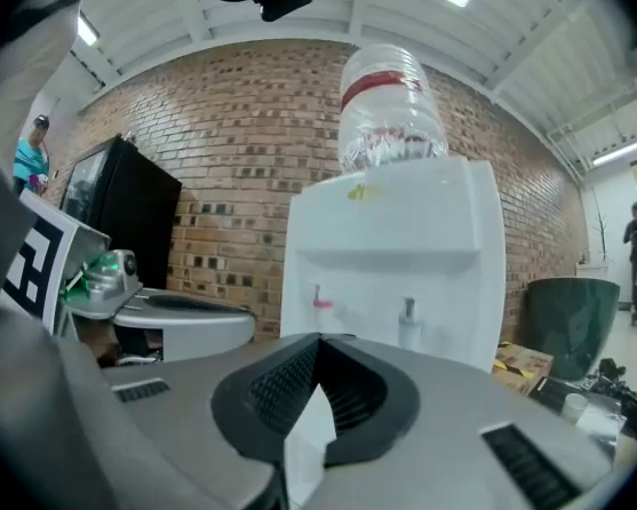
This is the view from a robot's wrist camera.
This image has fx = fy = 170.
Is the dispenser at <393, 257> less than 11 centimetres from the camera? No
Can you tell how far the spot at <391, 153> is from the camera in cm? 26
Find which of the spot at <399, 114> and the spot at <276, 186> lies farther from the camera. spot at <276, 186>
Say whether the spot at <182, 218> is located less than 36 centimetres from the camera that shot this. No
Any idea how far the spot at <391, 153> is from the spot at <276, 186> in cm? 58
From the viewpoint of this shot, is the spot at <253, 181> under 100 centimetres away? Yes
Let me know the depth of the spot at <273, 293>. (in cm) 70
